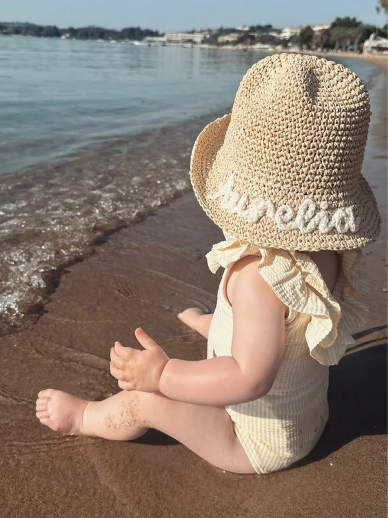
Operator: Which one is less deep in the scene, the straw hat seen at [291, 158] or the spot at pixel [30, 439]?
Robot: It's the straw hat seen at [291, 158].
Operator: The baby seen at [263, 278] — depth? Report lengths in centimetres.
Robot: I'd say 73.9 centimetres.
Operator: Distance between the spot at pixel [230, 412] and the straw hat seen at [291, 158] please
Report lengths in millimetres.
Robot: My estimate is 310 millimetres.
